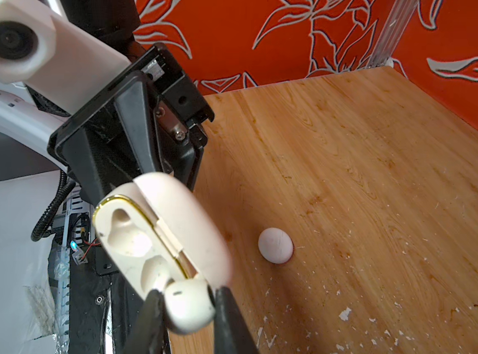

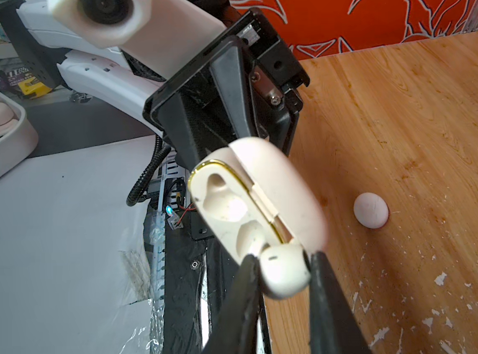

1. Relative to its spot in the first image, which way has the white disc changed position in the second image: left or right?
right
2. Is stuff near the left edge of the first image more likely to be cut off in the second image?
no
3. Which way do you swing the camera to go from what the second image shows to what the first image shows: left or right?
right
